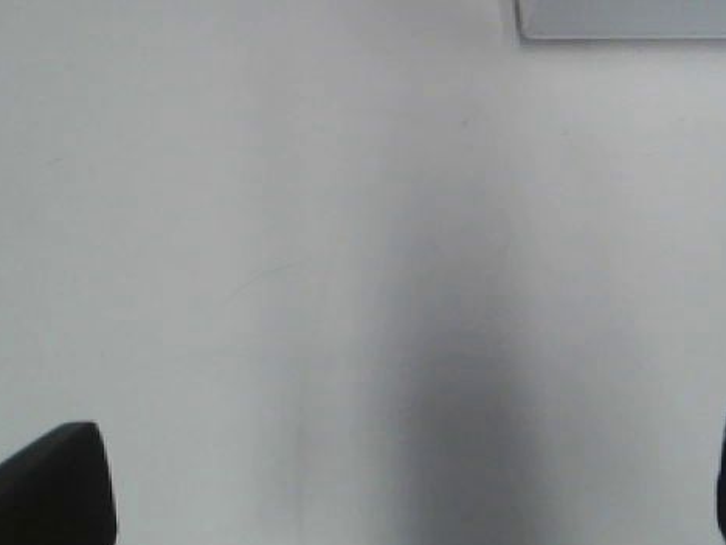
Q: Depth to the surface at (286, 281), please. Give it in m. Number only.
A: 0.34
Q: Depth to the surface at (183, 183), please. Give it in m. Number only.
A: 0.35
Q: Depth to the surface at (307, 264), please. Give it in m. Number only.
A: 0.34
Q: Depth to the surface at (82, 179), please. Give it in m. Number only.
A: 0.35
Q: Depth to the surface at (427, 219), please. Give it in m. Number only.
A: 0.35
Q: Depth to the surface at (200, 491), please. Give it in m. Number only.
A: 0.32
